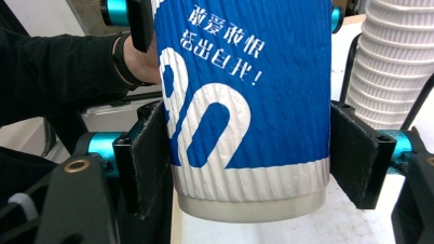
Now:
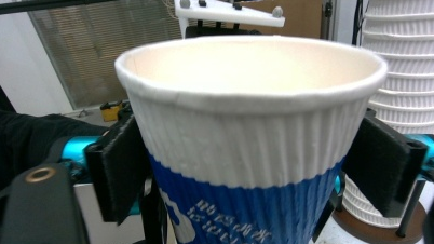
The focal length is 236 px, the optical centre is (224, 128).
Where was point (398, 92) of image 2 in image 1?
[411, 9]
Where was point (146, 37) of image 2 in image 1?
out of view
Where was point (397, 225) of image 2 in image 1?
hidden
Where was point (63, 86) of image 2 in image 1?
[74, 14]
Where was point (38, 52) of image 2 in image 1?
out of view
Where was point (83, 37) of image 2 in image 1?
out of view
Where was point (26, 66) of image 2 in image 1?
out of view
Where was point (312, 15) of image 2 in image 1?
out of view
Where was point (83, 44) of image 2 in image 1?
out of view
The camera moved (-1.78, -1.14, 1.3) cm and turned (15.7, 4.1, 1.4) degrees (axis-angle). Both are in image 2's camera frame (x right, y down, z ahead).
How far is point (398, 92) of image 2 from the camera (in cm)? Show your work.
In image 1: (411, 9)
Lens distortion: small
Without the rotation = (411, 9) rotated by (-15.7, -4.1, -1.4) degrees = (368, 82)
Parallax in x = 368 - 398 = -30 px
Pixels from centre = 368 - 224 = 144 px
Depth = (focal length * move right - pixels from centre * move ahead) / parallax = (236 * (-1.78) - 144 * 1.3) / (-30) = (-420.08 - 187.2) / (-30) = -607.28 / (-30) = 20.2 cm
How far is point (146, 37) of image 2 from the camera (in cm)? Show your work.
In image 1: out of view, so can't triangulate
Estimated depth ≈ 233.4 cm
